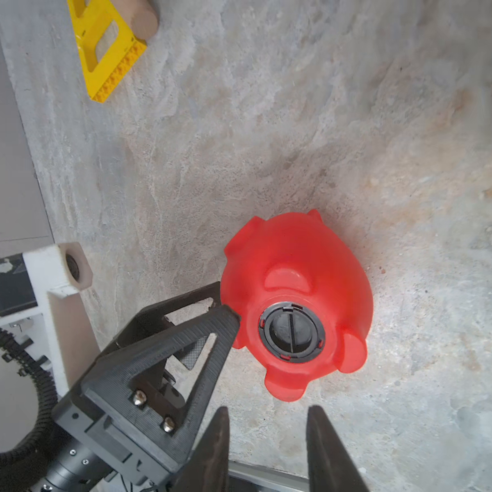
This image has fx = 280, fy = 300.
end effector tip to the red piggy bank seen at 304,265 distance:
86mm.
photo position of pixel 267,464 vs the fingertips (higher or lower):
Lower.
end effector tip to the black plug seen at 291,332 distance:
86mm.
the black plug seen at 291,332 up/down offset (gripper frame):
31mm down.
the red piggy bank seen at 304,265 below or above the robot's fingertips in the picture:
Above.
